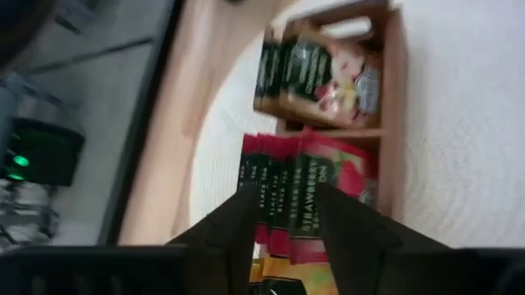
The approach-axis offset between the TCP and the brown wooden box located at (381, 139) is 50 mm.
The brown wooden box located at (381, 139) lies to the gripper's right.
